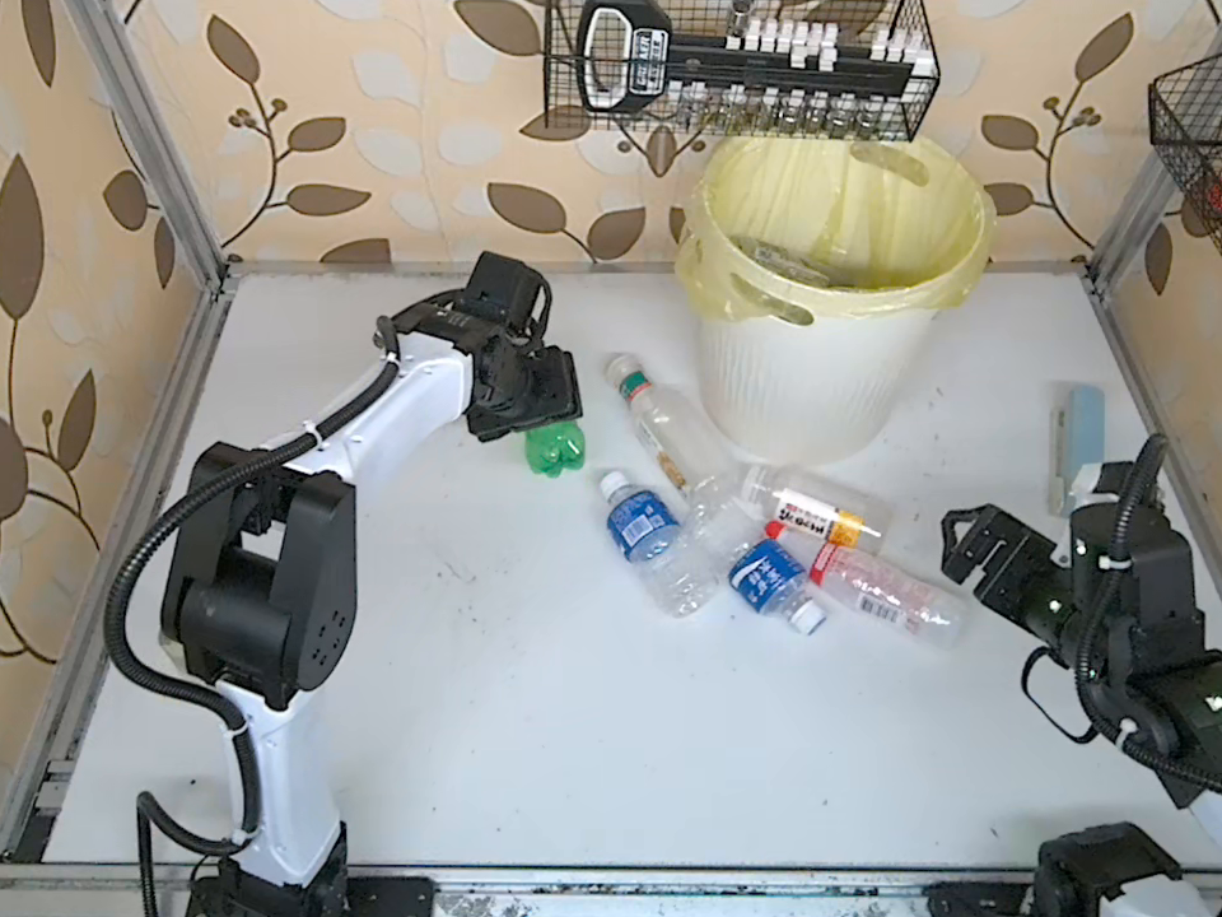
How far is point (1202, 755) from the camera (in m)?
0.507
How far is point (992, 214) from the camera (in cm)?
85.4
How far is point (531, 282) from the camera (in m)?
0.794
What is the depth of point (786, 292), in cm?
81.4
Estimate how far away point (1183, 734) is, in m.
0.526
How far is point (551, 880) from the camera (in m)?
0.783
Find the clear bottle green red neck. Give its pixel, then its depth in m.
(698, 462), 1.035 m
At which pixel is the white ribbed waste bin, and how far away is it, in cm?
(842, 389), 91.1 cm
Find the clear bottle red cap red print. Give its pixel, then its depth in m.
(882, 592), 0.881 m
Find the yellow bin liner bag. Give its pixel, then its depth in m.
(828, 228), 1.053 m
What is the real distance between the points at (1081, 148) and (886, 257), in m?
0.298
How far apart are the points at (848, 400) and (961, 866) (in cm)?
41.6
